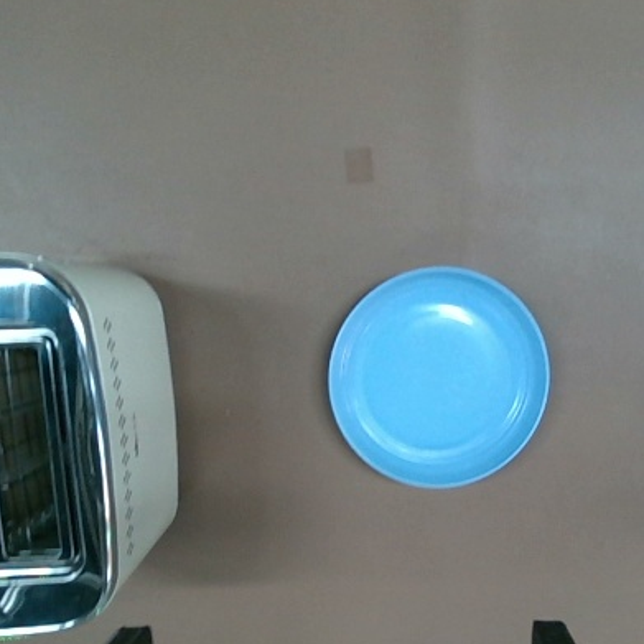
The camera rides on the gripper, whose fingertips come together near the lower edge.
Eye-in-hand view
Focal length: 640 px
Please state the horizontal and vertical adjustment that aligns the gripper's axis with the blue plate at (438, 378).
right 5.7 cm / up 4.3 cm

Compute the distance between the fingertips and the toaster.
35.5 cm

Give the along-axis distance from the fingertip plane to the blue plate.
42.9 cm

